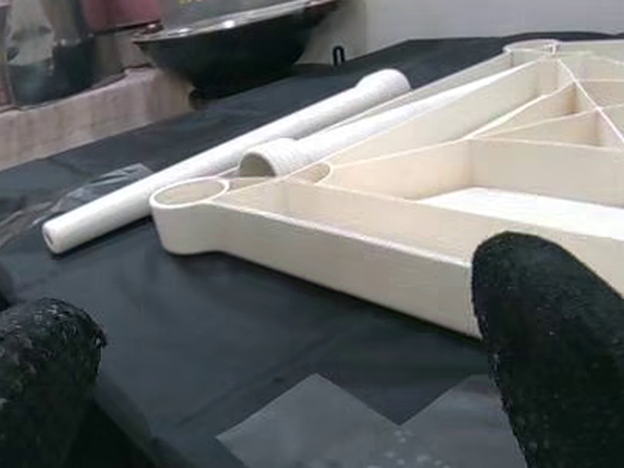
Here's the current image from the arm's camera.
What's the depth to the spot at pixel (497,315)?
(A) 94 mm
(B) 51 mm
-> (A)
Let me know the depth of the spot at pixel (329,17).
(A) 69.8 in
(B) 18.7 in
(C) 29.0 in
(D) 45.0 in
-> (D)
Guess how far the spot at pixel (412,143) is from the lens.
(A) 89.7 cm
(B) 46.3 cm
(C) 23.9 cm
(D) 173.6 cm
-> (B)
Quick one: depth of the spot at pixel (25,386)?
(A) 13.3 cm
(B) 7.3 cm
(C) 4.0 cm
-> (B)
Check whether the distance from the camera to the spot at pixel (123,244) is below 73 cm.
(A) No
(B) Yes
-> (B)
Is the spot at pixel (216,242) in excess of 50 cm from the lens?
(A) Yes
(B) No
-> (B)
